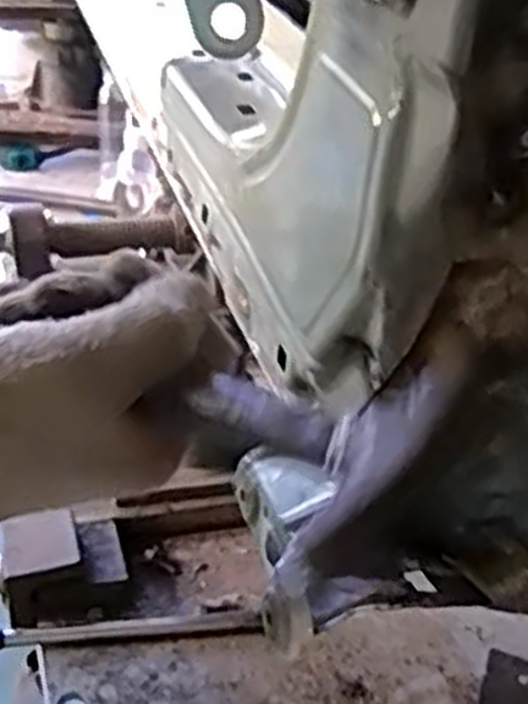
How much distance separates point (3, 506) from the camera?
352mm

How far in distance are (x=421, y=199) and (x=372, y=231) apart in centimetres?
2.4

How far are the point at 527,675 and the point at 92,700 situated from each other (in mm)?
379

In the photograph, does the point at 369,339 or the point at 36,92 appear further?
the point at 36,92

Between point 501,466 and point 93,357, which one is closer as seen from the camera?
point 93,357

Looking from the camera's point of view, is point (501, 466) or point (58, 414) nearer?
point (58, 414)

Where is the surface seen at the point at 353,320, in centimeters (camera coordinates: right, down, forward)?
(3.6, -1.2, 38.5)

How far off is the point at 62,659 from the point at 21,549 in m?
0.106

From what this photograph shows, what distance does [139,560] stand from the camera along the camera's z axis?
908 millimetres

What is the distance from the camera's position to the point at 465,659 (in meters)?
0.833

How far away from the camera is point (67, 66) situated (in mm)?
1885

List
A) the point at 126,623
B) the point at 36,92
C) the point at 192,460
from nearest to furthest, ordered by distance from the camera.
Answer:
the point at 126,623 < the point at 192,460 < the point at 36,92

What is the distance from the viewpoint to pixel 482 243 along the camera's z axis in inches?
13.36

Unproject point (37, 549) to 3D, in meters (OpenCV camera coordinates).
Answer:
(-0.202, 0.176, 0.844)

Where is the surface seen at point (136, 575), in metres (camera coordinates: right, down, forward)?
(-0.121, 0.212, 0.896)

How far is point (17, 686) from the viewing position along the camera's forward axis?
1366mm

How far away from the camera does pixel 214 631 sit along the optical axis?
0.844 m

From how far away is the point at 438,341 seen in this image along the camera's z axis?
1.184 feet

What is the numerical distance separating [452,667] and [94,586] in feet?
1.091

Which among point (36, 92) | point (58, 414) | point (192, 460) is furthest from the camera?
point (36, 92)

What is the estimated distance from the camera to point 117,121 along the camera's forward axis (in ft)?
5.688

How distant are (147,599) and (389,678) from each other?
0.768 feet

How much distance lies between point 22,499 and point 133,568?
576 mm
